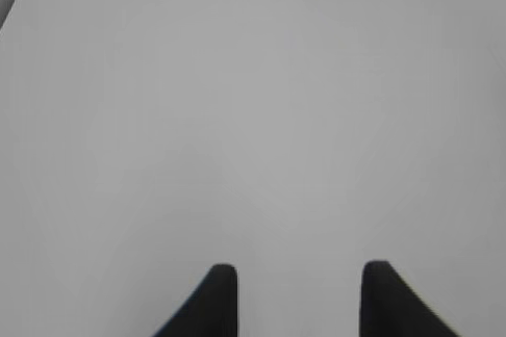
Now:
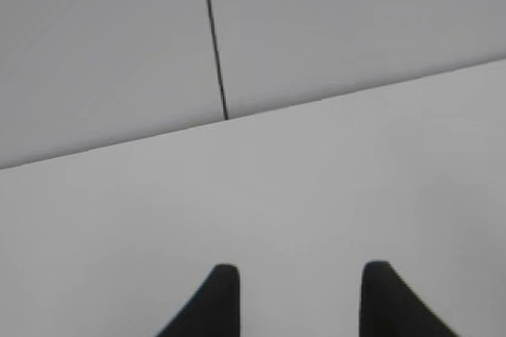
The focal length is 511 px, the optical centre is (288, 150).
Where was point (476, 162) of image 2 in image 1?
out of view
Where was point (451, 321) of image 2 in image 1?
[494, 100]
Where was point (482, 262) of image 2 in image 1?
out of view
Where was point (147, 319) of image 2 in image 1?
[272, 64]
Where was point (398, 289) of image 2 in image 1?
on the gripper
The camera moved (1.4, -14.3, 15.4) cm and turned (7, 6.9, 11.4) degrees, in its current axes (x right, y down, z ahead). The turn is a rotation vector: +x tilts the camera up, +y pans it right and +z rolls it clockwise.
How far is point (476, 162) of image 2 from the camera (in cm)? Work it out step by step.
Match in image 1: out of view, so can't triangulate
Depth by eye ≈ 49.2 cm
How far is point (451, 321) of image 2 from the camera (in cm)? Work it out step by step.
Match in image 1: (494, 100)
Lens distortion: small
Without the rotation = (494, 100) rotated by (-7, -6.9, -11.4) degrees = (417, 131)
Parallax in y = 131 - 321 = -190 px
Pixels from centre = 131 - 150 = -19 px
Depth = (focal length · move down - pixels from centre · move ahead) / parallax = (511 · (-14.3) - (-19) · 15.4) / (-190) = (-7307.3 - (-292.6)) / (-190) = -7014.7 / (-190) = 36.9 cm
